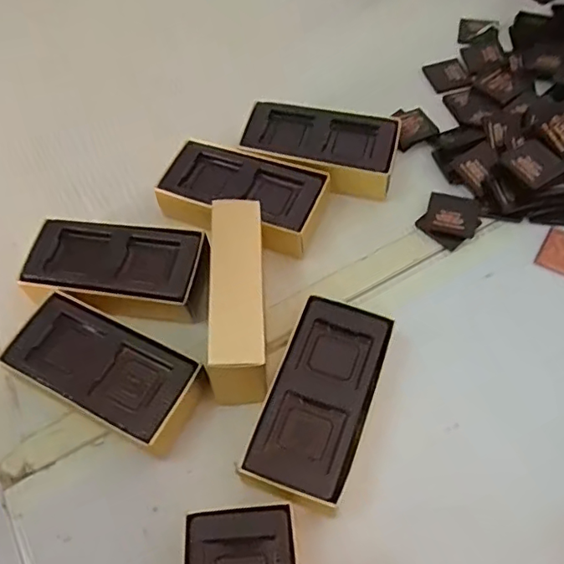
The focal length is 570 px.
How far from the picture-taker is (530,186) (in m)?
0.395

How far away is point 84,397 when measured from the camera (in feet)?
1.058

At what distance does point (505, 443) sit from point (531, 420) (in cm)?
2.3

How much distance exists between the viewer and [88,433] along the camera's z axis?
34.2 centimetres

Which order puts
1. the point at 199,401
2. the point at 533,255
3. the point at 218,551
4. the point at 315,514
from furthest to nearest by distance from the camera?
the point at 533,255
the point at 199,401
the point at 315,514
the point at 218,551

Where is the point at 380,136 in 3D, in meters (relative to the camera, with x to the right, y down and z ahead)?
(0.073, -0.107, 0.420)

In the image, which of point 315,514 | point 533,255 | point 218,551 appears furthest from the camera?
point 533,255

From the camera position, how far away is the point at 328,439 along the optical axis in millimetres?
304

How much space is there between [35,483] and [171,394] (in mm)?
96

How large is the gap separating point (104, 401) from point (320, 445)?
0.124 meters

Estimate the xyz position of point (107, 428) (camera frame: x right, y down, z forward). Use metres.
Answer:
(-0.105, 0.088, 0.342)

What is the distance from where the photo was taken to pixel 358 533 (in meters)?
0.305

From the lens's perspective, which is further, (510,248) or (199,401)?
(510,248)

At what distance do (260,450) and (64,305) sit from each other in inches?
6.20

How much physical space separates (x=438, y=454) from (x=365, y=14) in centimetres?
48.2

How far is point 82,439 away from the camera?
0.340m

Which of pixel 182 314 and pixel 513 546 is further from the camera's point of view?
pixel 182 314

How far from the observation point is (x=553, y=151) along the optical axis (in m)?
0.407

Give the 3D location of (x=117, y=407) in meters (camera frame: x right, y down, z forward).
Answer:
(-0.092, 0.070, 0.318)

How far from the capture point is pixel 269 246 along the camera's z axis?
1.323 feet

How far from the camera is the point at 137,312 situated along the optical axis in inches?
14.54

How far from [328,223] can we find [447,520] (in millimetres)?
210
